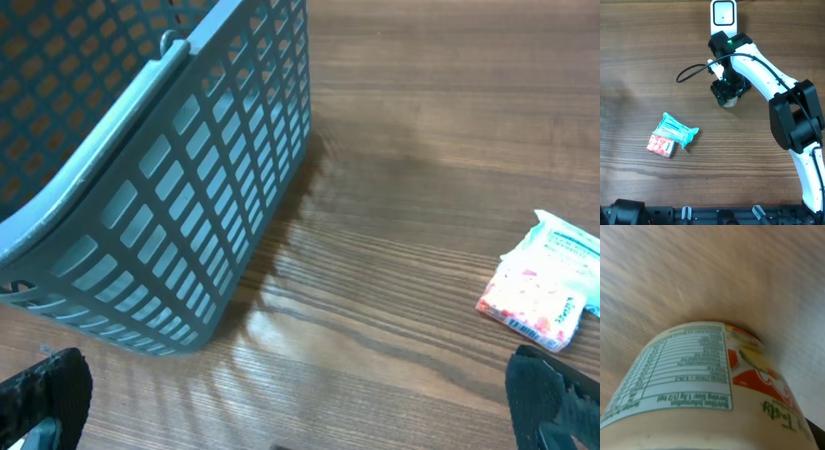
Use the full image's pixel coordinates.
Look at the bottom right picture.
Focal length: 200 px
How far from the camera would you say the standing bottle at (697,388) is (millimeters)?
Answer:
56 mm
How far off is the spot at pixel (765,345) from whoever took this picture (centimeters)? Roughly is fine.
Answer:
9 cm
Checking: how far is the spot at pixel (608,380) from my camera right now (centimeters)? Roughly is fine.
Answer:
12 cm
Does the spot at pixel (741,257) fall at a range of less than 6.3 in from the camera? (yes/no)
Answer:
Yes
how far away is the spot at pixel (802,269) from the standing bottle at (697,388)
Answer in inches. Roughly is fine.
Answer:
2 in
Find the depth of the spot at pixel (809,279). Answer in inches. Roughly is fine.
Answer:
3 in
